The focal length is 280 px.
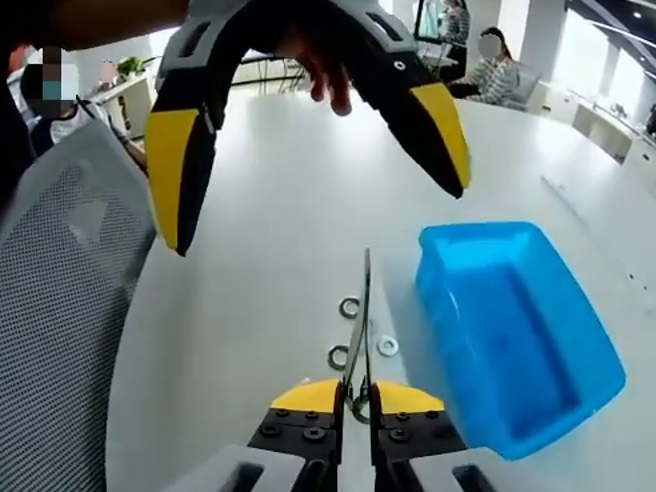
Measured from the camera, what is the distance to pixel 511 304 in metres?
0.203

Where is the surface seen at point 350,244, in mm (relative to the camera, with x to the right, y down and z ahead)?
(20, -1, 262)

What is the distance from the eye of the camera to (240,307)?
0.216 metres

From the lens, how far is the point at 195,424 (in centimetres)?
14.7

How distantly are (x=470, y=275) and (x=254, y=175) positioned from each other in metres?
0.287

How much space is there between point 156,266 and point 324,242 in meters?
0.175

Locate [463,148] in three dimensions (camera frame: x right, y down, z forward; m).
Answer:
(0.053, -0.040, 0.099)

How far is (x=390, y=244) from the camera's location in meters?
0.261

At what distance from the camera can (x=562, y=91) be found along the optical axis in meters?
1.944

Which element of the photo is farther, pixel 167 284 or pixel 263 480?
pixel 167 284

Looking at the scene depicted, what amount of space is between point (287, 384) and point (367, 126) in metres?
0.451

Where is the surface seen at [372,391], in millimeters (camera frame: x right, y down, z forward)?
(16, 56, 97)

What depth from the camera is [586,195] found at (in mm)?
344

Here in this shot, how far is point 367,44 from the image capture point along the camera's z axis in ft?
0.327

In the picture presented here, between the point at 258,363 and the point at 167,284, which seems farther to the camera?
the point at 167,284

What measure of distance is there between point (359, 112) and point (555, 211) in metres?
0.417

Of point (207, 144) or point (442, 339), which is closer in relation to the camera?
point (207, 144)

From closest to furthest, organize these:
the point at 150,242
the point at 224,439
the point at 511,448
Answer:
the point at 511,448 → the point at 224,439 → the point at 150,242

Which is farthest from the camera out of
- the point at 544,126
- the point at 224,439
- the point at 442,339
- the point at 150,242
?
the point at 544,126

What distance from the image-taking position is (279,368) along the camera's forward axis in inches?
7.05

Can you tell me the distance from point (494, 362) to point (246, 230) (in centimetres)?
25.5

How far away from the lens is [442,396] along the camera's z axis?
0.158 metres

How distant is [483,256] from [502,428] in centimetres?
15.6
